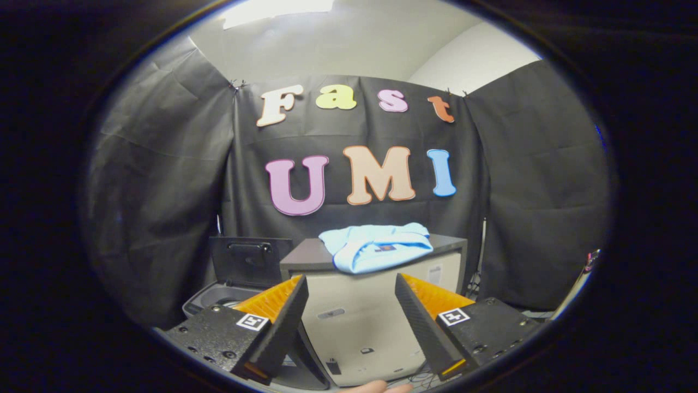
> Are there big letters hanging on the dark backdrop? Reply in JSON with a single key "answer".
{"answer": "yes"}
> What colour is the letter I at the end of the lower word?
Blue
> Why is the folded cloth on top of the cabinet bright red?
The cloth on top of the cabinet is actually light blue, not red.
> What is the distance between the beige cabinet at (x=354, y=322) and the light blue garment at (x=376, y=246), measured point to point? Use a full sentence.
As the crow flies, the beige cabinet at (x=354, y=322) to the light blue garment at (x=376, y=246) is 7.3 inches.
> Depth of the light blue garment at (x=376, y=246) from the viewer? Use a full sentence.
Measured from the camera, the light blue garment at (x=376, y=246) is 12.3 inches away.
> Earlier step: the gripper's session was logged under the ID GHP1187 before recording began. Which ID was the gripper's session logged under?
GHP1187
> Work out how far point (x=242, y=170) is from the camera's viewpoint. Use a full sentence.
Seen from the camera, point (x=242, y=170) lies at a depth of 29.8 inches.
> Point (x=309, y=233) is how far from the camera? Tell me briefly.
Point (x=309, y=233) has a depth from the camera of 31.4 inches.
